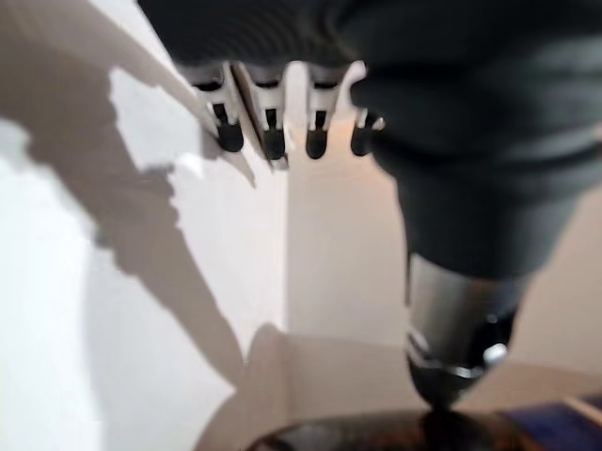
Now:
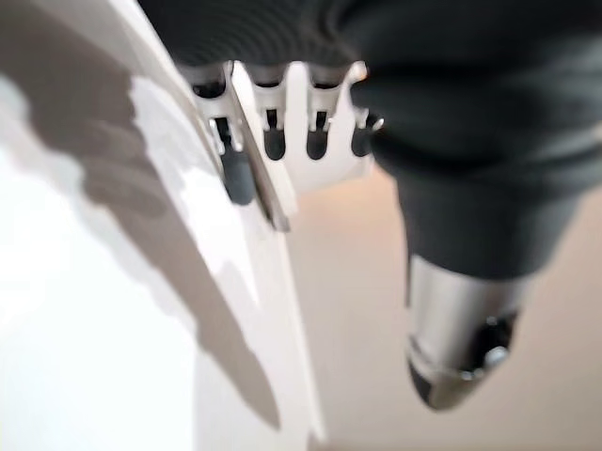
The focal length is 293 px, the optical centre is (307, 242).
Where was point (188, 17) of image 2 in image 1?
on the gripper
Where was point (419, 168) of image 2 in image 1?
on the gripper
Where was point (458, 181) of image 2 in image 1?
on the gripper
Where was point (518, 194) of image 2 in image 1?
on the gripper
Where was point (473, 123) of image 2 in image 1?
on the gripper
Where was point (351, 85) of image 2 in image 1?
on the gripper
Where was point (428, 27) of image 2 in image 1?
on the gripper
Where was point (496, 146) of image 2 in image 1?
on the gripper
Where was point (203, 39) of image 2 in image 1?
on the gripper
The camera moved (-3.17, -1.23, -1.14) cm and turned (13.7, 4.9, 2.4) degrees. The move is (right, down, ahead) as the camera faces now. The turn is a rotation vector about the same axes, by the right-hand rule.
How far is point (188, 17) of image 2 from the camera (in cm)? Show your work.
In image 1: it moves with the camera, so can't triangulate
Depth by eye ≈ 6.4 cm
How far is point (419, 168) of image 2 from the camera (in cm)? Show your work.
In image 1: it moves with the camera, so can't triangulate
Depth by eye ≈ 5.7 cm
